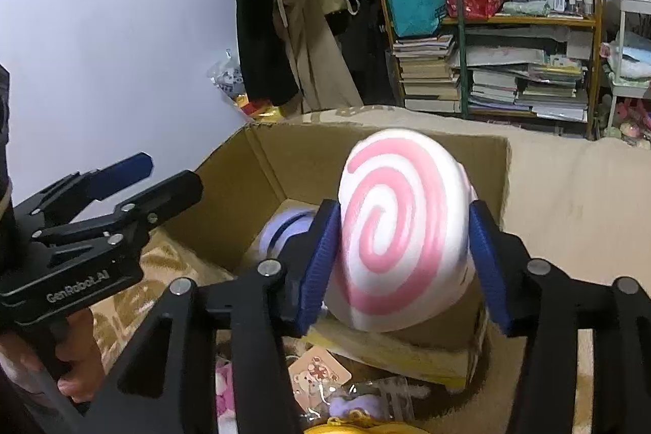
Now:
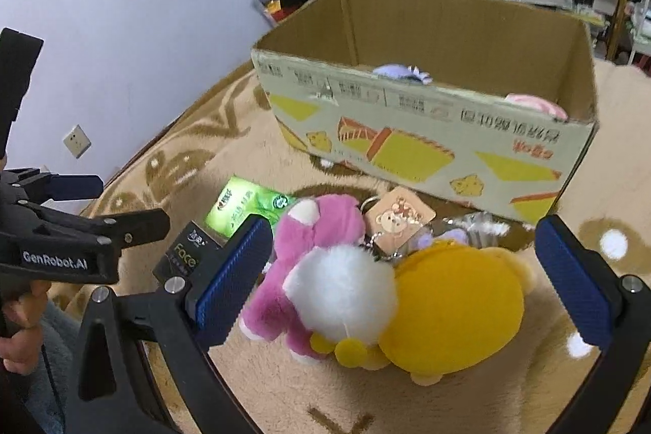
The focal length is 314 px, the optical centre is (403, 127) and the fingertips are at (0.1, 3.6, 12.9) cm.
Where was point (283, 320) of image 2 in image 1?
out of view
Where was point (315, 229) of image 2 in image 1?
[225, 397]
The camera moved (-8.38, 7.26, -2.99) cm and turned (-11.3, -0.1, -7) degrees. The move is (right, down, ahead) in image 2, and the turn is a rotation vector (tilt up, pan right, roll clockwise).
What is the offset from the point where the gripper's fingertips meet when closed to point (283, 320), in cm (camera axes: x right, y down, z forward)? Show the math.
In image 1: out of view, so can't triangulate
Depth by eye ≈ 15.1 cm
Right of the camera ≈ -7.1 cm
Down from the camera ≈ 11.5 cm
Offset = (right, down, depth) - fingertips = (-7.1, 11.5, 15.1) - (0.1, 3.6, 12.9) = (-7.2, 7.9, 2.2) cm
Between the fingers? no
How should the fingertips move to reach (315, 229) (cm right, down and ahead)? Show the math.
In image 1: (225, 397)
Lens distortion: too large to triangulate
Depth by eye ≈ 18.4 cm
Right of the camera ≈ -5.5 cm
Down from the camera ≈ 6.4 cm
Offset = (right, down, depth) - fingertips = (-5.5, 6.4, 18.4) - (0.1, 3.6, 12.9) = (-5.6, 2.8, 5.5) cm
Between the fingers? no
